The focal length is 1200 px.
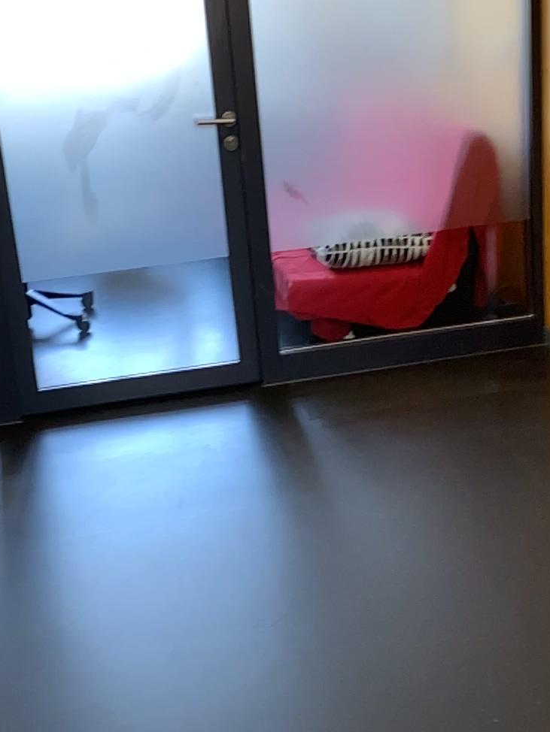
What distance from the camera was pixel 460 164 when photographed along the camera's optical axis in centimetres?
447

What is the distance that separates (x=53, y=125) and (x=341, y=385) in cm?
140

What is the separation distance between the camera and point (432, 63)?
171 inches

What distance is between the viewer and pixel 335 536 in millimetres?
3368

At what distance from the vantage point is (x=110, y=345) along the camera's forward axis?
179 inches

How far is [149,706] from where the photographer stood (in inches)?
106

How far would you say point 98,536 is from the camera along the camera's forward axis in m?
3.49

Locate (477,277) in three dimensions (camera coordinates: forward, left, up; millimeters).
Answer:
(4700, -798, 349)

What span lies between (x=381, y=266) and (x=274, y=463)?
108cm

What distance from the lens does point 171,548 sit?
11.1 ft

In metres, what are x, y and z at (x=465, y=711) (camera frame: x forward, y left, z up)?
(2.59, -0.41, -0.73)

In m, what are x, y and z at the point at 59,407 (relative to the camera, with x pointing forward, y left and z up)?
(4.39, 0.78, -0.15)

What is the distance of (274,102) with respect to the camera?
4274 mm

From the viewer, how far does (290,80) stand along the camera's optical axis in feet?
14.0
